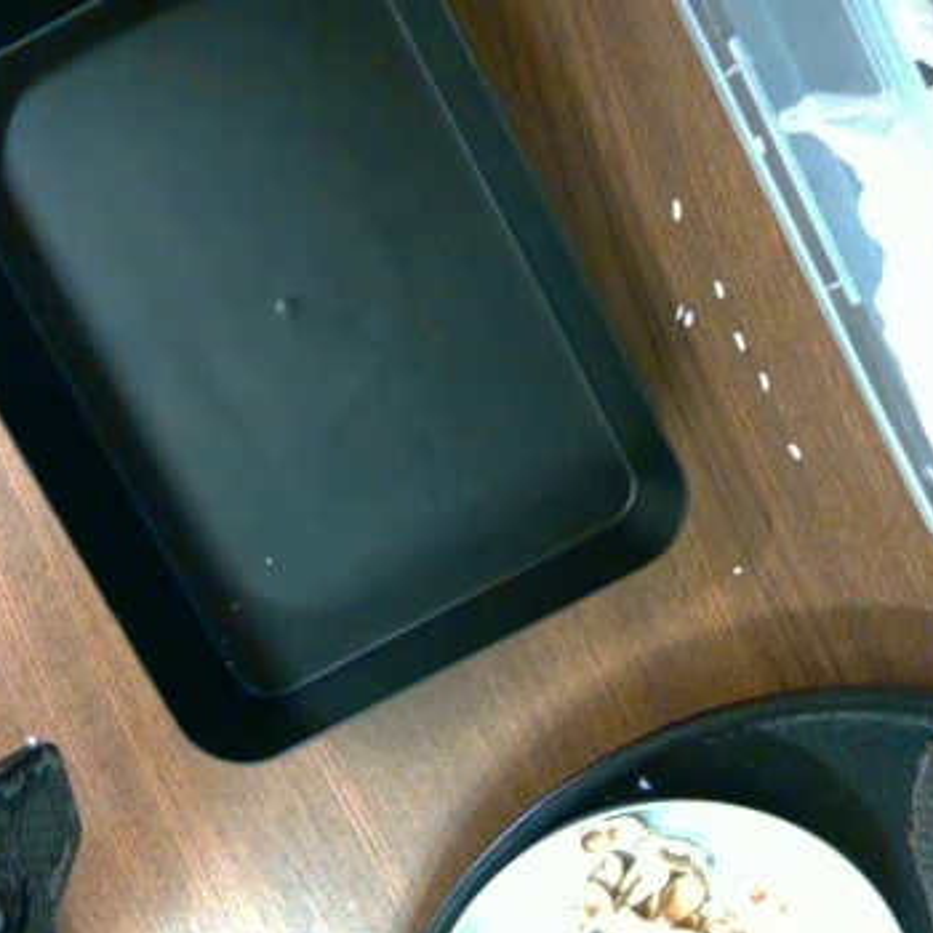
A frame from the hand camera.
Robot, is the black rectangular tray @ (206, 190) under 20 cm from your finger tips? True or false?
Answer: False.
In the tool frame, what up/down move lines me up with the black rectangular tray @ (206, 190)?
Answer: 3.1 cm up.
